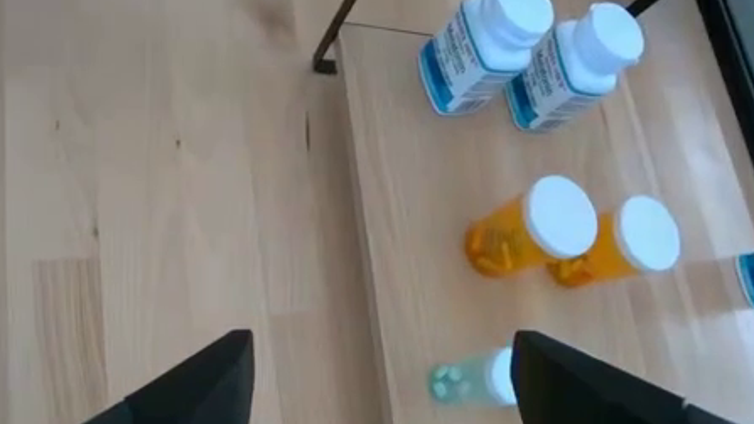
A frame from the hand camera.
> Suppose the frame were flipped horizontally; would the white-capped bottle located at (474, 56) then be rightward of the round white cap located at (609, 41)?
yes
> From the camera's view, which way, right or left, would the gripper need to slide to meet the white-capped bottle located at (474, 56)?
right
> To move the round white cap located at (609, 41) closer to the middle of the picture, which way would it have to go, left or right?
left
